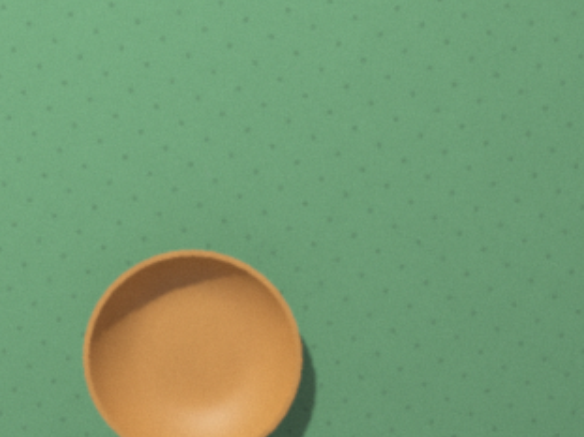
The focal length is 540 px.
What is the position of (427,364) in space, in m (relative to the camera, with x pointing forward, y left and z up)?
(0.329, -0.078, -0.087)

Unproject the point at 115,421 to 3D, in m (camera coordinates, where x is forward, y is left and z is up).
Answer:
(0.282, 0.098, -0.112)

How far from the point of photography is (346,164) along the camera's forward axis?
32.1 centimetres

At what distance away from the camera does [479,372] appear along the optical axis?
0.33 meters

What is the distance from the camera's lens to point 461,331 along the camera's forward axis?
1.086 ft

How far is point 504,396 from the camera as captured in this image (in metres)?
0.34

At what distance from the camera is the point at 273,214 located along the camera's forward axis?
0.32 meters

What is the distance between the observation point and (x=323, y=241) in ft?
1.05

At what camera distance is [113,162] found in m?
0.30

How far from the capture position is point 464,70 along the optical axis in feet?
1.08
